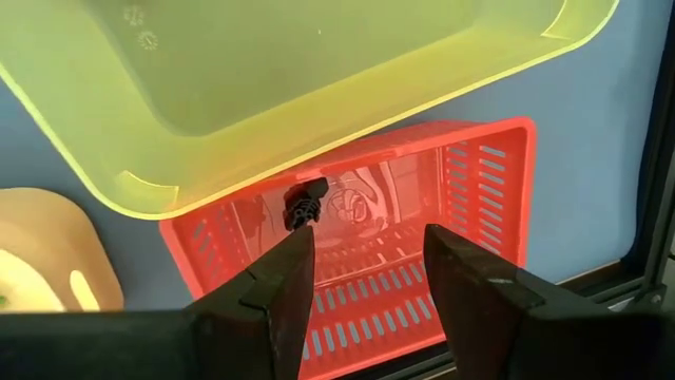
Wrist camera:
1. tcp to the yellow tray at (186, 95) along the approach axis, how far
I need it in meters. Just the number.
0.066
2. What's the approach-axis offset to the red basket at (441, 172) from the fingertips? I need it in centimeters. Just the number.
9.9
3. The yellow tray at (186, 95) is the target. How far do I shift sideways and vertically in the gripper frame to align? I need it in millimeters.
left by 79 / up by 41
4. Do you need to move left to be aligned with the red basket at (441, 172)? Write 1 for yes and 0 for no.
0
